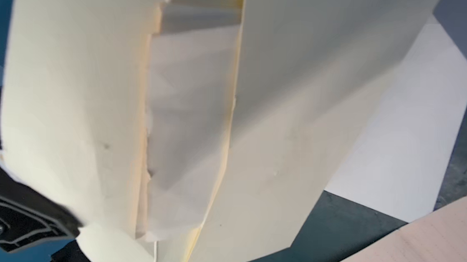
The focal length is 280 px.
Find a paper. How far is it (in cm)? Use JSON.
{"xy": [391, 172], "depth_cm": 20.1}
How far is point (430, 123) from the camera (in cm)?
17.7
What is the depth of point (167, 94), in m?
0.074
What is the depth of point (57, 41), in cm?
6.8
